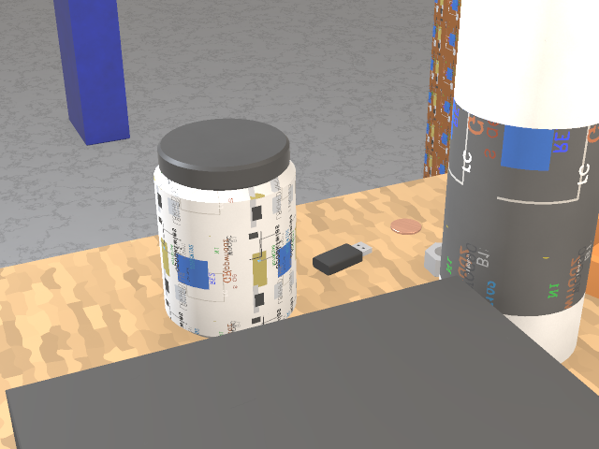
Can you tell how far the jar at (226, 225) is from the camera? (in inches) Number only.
20.5
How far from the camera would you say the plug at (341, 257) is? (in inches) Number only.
25.1
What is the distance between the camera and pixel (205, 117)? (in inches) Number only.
123.3
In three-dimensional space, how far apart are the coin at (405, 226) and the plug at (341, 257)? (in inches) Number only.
3.1
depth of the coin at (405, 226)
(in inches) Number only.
27.3
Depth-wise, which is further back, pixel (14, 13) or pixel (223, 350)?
pixel (14, 13)
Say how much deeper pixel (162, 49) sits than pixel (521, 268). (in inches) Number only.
132.0
